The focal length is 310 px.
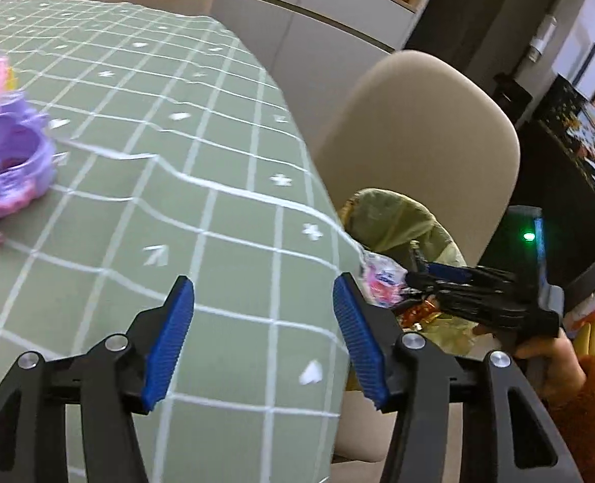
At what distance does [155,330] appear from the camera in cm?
8.2

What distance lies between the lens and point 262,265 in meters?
0.190

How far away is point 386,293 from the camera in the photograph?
14.16 inches

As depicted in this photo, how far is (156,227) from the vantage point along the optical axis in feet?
0.563

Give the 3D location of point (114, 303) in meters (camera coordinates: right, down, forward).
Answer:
(-0.090, 0.034, 0.135)

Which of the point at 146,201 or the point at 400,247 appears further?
the point at 400,247

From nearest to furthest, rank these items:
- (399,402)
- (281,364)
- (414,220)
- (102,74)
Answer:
(399,402) < (281,364) < (102,74) < (414,220)

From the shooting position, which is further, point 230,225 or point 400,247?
point 400,247

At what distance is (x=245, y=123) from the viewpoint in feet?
0.905

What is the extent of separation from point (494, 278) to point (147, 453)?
34.0 centimetres

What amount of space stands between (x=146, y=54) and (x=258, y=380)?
36.4cm

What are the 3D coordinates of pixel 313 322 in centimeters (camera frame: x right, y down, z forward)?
(1.0, 4.8, 18.2)

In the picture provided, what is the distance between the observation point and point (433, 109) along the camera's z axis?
500 mm

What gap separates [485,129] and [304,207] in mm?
486

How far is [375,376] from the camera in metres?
0.077

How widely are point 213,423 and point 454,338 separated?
0.274 m

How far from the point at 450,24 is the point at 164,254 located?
116.81 inches

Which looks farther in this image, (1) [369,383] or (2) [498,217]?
(2) [498,217]

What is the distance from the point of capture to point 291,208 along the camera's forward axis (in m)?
0.228

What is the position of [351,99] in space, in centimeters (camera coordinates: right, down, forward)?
(10.4, -25.4, 52.0)

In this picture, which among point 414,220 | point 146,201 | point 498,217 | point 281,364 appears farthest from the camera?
point 498,217

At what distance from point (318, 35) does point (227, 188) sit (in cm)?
105.7

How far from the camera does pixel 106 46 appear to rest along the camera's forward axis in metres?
0.274
